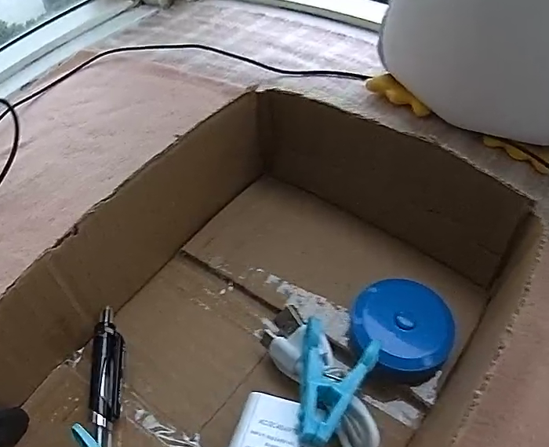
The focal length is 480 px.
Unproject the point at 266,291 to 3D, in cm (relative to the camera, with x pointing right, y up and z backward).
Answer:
(-0.4, -3.4, -24.2)

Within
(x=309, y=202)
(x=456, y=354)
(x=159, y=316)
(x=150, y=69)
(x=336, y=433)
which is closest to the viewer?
(x=336, y=433)

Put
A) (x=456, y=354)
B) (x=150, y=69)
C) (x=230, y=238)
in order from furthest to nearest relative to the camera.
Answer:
(x=150, y=69) > (x=230, y=238) > (x=456, y=354)

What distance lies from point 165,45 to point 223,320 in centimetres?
32.5

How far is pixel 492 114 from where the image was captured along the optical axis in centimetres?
32.1

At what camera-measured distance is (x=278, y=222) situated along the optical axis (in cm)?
27.6

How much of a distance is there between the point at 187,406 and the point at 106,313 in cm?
6.4

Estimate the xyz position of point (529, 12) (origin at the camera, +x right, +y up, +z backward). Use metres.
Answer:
(0.166, 0.149, -0.265)

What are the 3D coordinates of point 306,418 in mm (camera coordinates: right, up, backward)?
(13, -70, -165)

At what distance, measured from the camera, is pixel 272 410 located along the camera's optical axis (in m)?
0.18

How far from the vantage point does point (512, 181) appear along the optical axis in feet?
1.05

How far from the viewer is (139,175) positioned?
0.22 metres

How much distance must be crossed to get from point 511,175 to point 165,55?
0.33 meters

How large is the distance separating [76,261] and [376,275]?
14.9 cm

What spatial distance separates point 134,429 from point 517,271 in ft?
0.62

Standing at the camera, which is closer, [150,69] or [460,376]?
[460,376]

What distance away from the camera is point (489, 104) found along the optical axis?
0.32 meters

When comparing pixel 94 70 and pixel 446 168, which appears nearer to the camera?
pixel 446 168

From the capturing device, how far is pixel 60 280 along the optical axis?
7.97 inches

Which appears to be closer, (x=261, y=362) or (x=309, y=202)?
(x=261, y=362)

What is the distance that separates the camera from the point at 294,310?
8.57 inches

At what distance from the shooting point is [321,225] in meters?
0.27

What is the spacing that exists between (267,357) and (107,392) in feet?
0.25
